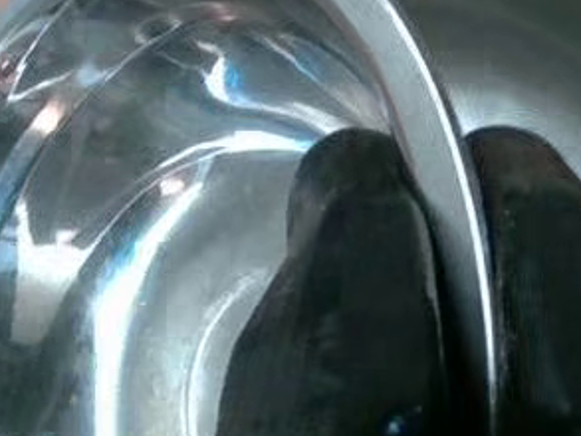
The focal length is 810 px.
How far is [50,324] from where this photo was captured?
6.92 inches

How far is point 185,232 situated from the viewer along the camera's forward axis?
0.167 metres

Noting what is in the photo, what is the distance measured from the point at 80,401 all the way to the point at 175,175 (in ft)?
0.168

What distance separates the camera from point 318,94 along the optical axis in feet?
0.452

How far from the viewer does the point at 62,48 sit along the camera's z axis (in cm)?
15.3

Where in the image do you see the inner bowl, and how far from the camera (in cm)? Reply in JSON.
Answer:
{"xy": [102, 320], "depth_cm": 17.4}

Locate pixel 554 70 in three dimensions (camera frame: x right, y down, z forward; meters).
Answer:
(0.050, -0.028, 0.147)

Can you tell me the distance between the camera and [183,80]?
0.155 metres

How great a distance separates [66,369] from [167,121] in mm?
57

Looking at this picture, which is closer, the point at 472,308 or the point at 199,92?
the point at 472,308

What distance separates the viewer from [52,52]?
15.3 centimetres

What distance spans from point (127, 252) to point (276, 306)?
11.1 centimetres

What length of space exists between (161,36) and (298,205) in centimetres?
7.6

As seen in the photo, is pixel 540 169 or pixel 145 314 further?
pixel 145 314

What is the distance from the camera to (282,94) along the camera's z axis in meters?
0.145

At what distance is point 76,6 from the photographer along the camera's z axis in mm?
143

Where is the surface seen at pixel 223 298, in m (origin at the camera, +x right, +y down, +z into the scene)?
(-0.014, 0.016, 0.160)

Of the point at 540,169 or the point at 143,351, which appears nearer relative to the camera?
the point at 540,169
